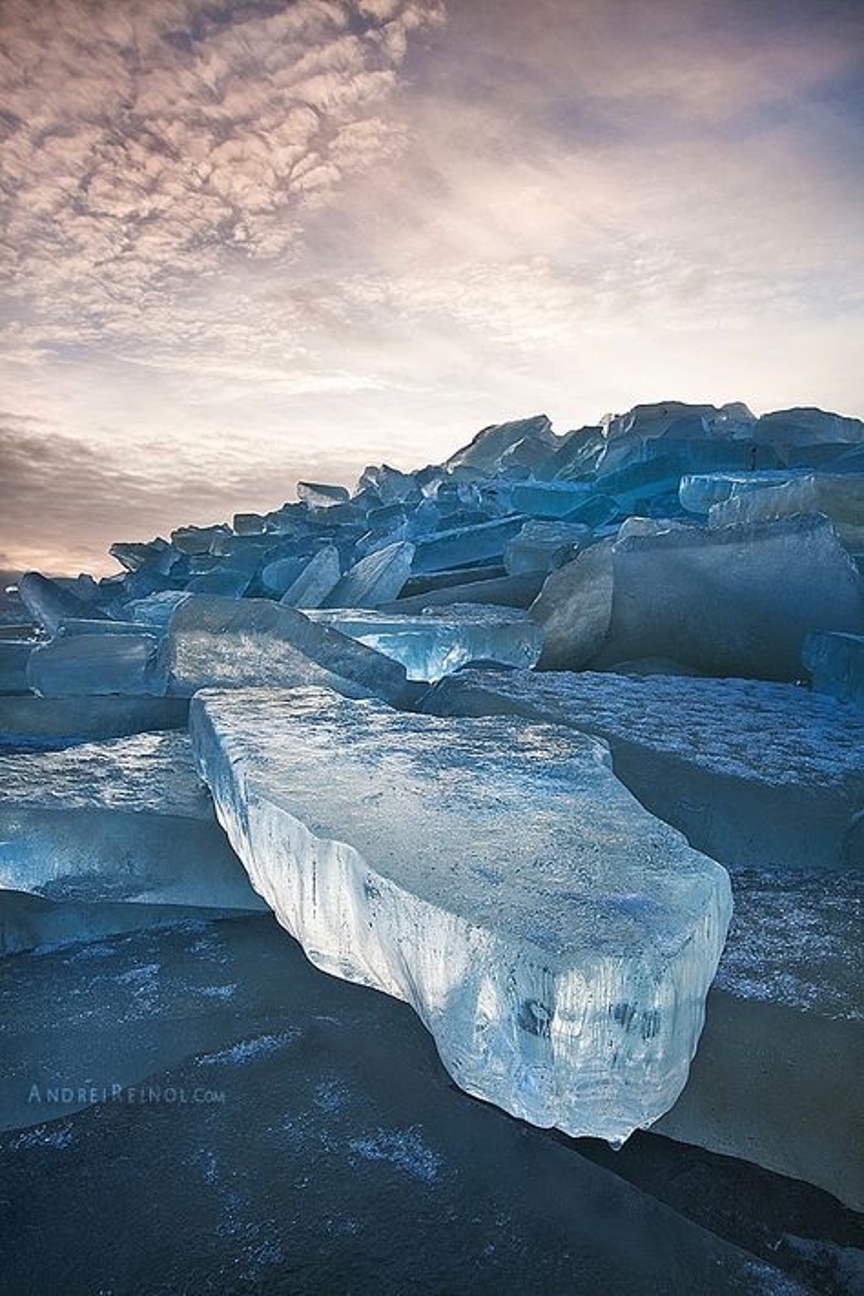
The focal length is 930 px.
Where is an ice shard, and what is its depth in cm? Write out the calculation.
Position in the image: (478, 894)
Endpoints: (197, 697), (693, 1043)
Apparent span = sqrt((693 - 197)**2 + (1043 - 697)**2) = 605 px
Actual span ~ 75.0 cm
Distance from the camera = focal length * actual span / apparent span = 930 * 75.0 / 605 = 115.3 cm
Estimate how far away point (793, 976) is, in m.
1.33
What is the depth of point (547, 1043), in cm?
98.9
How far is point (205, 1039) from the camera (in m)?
1.35
